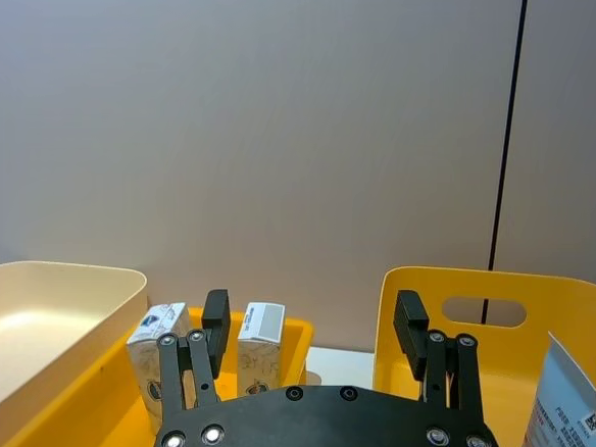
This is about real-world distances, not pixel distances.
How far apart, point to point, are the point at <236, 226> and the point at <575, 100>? 35.2 cm
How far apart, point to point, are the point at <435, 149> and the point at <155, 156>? 30.6 cm
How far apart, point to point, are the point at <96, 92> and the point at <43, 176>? 14.1 cm
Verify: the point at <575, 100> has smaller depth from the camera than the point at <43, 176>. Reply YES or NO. YES
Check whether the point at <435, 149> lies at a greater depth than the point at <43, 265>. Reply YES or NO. NO
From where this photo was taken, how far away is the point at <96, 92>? 45.1 cm
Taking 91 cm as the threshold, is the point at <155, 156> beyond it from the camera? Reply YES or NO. NO
